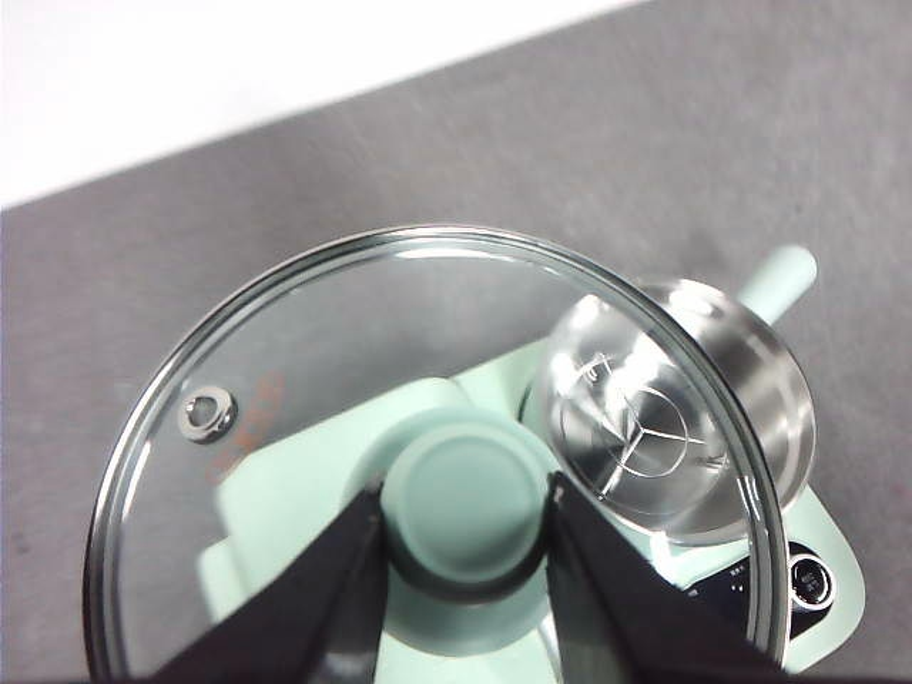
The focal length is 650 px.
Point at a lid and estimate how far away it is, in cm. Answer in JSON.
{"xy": [299, 406], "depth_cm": 19.8}
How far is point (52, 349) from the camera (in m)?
0.498
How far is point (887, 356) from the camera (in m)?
0.545
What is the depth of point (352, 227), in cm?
56.1
